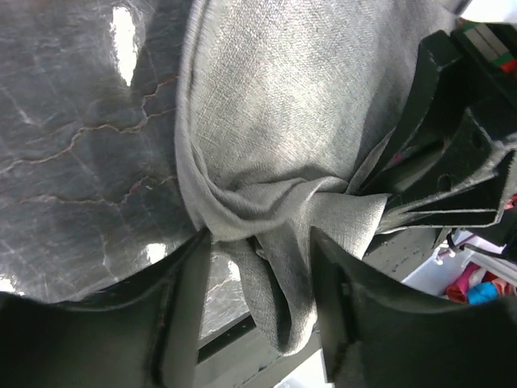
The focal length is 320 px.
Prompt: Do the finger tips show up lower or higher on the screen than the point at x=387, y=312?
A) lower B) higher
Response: B

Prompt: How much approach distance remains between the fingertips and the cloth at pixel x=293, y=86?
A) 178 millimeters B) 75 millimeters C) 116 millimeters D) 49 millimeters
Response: D

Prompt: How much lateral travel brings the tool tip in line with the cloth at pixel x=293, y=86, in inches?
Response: right 0.6 inches

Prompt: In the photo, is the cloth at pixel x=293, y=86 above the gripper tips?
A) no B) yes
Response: B

